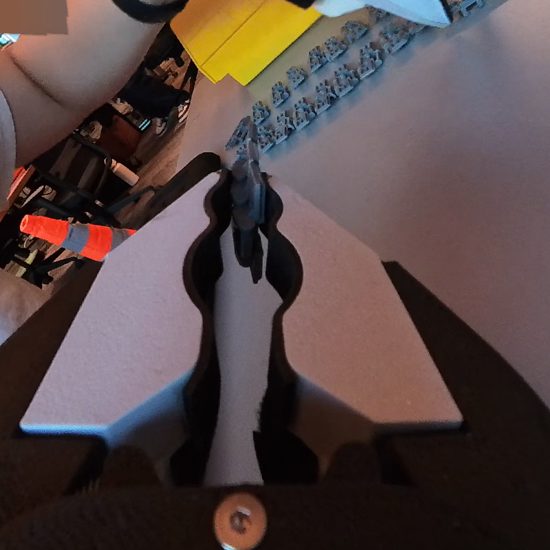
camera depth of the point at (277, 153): 327 millimetres.
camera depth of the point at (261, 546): 54 millimetres.
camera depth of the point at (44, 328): 79 millimetres.
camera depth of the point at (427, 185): 205 millimetres.
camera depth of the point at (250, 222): 123 millimetres.
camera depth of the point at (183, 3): 291 millimetres.
